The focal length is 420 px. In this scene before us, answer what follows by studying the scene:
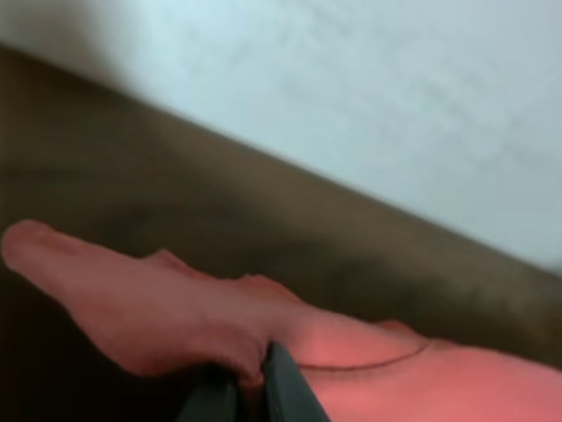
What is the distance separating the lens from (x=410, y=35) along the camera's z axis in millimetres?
246

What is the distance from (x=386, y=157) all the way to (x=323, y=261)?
0.108m

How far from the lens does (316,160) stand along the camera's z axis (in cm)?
38.9

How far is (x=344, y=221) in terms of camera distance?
16.58 inches

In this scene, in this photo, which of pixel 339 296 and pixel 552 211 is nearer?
pixel 339 296

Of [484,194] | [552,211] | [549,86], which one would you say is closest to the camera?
[549,86]

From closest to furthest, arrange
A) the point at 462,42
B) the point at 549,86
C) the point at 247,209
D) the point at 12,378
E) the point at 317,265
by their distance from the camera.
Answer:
the point at 12,378
the point at 462,42
the point at 549,86
the point at 247,209
the point at 317,265

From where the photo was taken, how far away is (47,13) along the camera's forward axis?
23.4 centimetres

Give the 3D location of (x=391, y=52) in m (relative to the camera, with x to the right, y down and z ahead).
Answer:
(0.066, -0.095, 0.259)

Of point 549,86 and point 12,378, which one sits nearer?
point 12,378

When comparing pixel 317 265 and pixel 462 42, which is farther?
pixel 317 265

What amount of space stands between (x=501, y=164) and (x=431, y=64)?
164mm

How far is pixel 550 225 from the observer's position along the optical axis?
53.0 centimetres

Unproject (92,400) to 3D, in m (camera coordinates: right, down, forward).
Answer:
(-0.110, 0.110, 0.236)

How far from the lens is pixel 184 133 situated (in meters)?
0.323

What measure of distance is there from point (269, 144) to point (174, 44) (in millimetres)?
131

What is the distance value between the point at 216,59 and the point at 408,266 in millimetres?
315

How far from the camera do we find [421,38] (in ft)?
0.814

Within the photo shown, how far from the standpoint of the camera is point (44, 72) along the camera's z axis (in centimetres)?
26.3

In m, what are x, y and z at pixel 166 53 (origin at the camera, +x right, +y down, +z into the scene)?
(-0.073, -0.100, 0.263)

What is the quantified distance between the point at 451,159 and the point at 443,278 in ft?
0.613

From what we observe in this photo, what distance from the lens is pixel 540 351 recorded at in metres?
0.634

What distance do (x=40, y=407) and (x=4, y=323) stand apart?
5.0 cm
